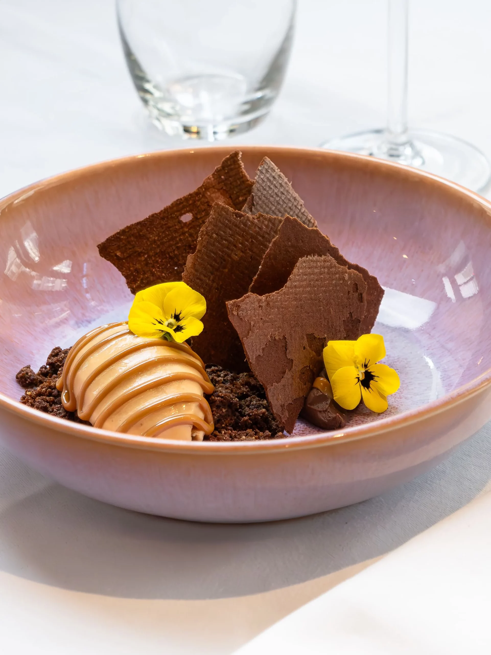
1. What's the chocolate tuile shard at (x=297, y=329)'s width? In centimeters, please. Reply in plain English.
The breadth of the chocolate tuile shard at (x=297, y=329) is about 5.4 cm.
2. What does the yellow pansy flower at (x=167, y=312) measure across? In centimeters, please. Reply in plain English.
A grasp on the yellow pansy flower at (x=167, y=312) requires a jaw opening of about 2.9 cm.
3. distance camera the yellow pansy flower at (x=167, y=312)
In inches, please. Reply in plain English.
In camera coordinates, the yellow pansy flower at (x=167, y=312) has a depth of 17.1 in.
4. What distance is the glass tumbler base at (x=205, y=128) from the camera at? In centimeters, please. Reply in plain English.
From the viewpoint of this photo, the glass tumbler base at (x=205, y=128) is 66.8 cm away.
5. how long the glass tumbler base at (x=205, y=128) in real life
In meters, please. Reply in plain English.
Physically, the glass tumbler base at (x=205, y=128) is about 0.060 m in length.
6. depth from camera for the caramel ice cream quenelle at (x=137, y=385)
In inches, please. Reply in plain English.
The caramel ice cream quenelle at (x=137, y=385) appears at a camera distance of 15.9 in.
